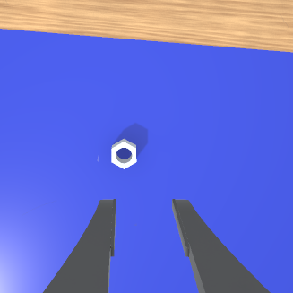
<question>How far into the scene is the nut at (119, 160), counting from the camera (cm)?</question>
<answer>roughly 23.9cm</answer>
<question>need distance the spot at pixel (52, 46) to the spot at pixel (65, 138)
Use cm.</question>
<answer>roughly 7.4cm</answer>
<question>Let me know the depth of the spot at pixel (90, 46). Use cm.</question>
<answer>roughly 22.1cm</answer>
<question>How far does the spot at pixel (164, 181) lie from the point of view of this shot (cm)?</question>
<answer>roughly 25.3cm</answer>
<question>Give me the range from the camera to the spot at pixel (231, 135). Use cm.</question>
<answer>roughly 24.6cm</answer>
<question>Please tell me the depth of the spot at pixel (149, 90) as seen from the camera. Use cm.</question>
<answer>roughly 23.3cm</answer>
<question>Measure how far the spot at pixel (231, 135) and the nut at (119, 160) are from each other. Use cm.</question>
<answer>roughly 9.1cm</answer>
